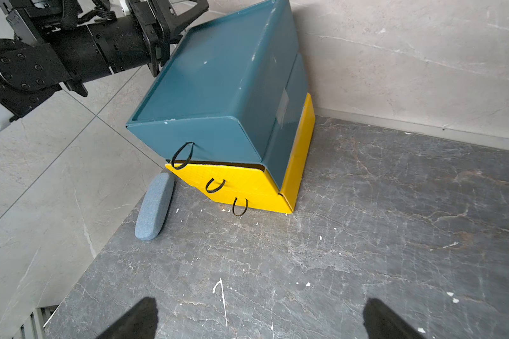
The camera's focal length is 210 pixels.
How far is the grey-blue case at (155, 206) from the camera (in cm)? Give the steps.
True size ≈ 5.7 cm
Edges: (143, 202), (167, 210)
Apparent size = √((167 - 143)² + (210 - 202)²) = 25 px
Distance from the camera = focal length · true size / apparent size = 210 · 5.7 / 25 = 47.9 cm
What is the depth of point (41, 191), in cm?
47.2
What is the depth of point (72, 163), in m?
0.497
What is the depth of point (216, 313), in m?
0.349
